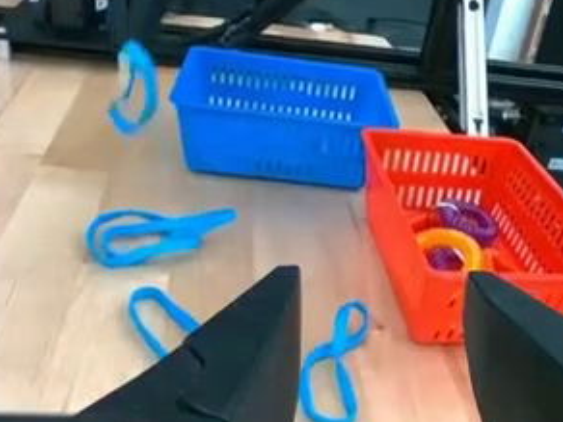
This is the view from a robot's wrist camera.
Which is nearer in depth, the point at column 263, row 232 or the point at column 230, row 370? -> the point at column 230, row 370
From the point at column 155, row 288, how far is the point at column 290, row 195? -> 13.1 cm
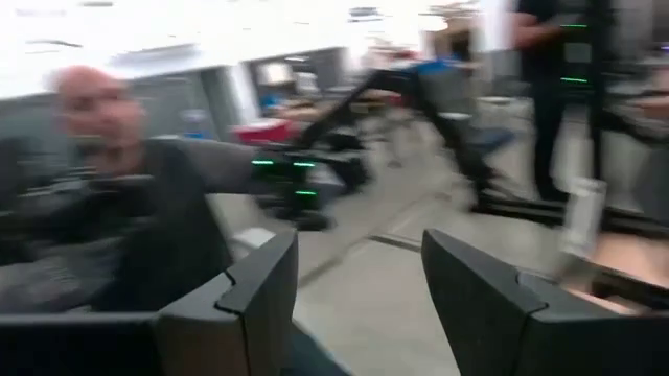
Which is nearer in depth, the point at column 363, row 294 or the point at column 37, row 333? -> the point at column 37, row 333
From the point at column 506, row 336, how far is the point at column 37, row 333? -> 7.2 cm
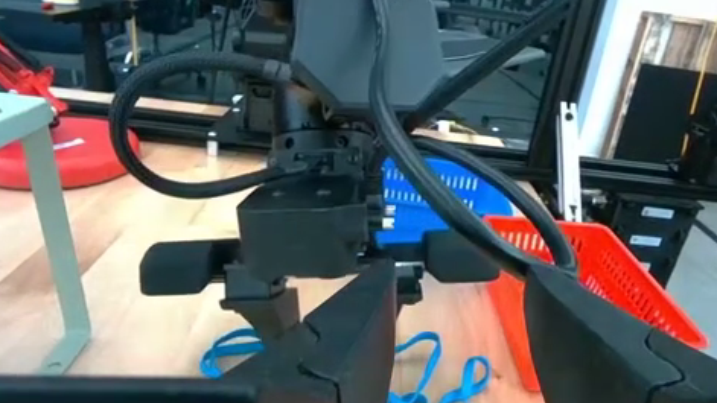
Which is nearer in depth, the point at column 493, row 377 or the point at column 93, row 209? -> the point at column 493, row 377
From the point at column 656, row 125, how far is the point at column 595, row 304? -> 326.4 cm
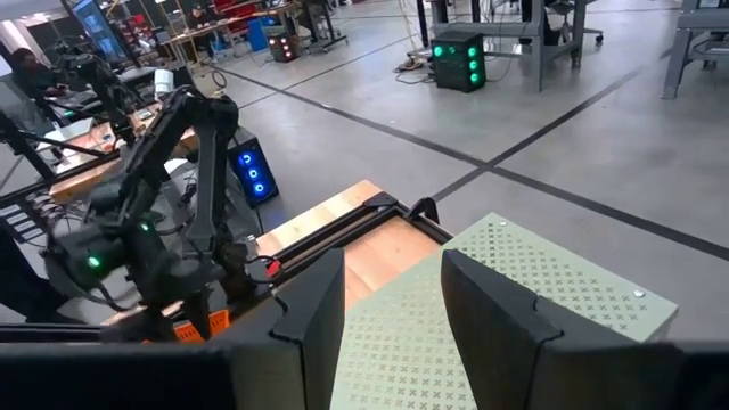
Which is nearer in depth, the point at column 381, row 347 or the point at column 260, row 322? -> the point at column 260, row 322
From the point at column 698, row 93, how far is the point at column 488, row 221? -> 303.0 cm
